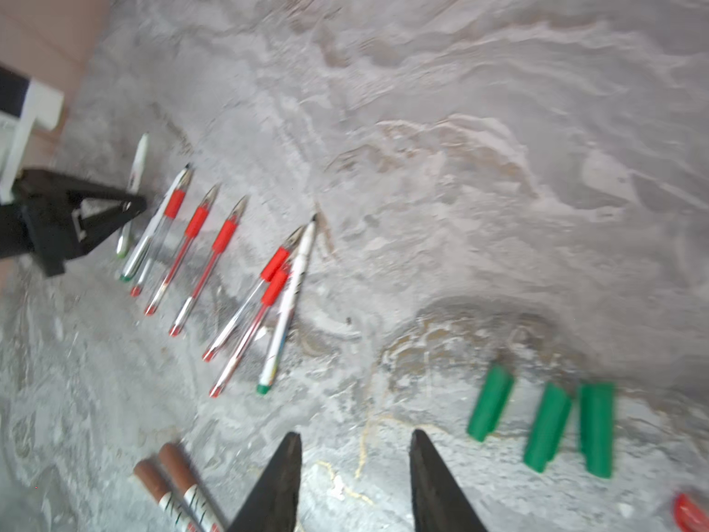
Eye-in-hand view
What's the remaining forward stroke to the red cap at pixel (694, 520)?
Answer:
1.6 centimetres.
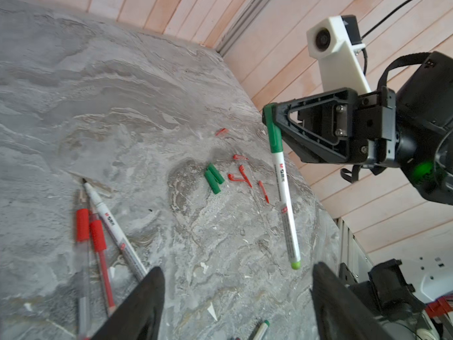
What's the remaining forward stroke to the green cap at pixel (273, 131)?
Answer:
10.5 centimetres.
